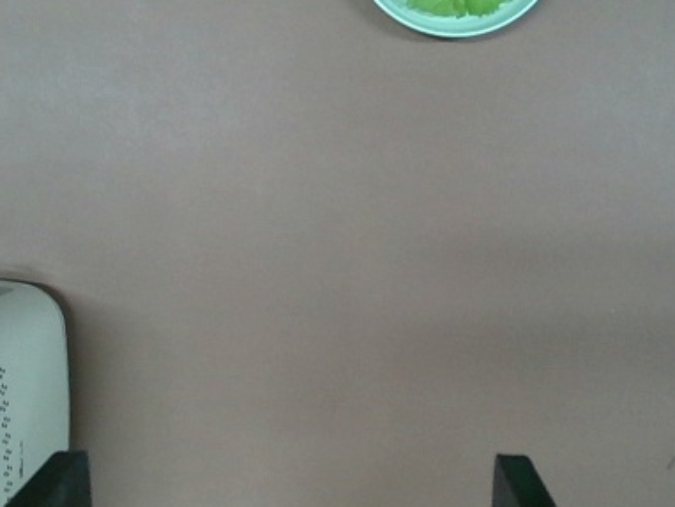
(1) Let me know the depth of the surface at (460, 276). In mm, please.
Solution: 659 mm.
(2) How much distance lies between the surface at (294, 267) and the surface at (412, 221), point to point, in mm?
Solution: 121 mm.
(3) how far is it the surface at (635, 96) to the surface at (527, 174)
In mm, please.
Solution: 124 mm.
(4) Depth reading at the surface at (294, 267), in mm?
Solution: 656 mm.
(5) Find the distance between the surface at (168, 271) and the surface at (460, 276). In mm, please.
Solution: 279 mm.
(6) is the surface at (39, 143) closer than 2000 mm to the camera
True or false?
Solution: True.
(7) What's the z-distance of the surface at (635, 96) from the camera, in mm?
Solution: 639 mm.
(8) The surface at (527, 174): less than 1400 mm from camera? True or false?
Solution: True.
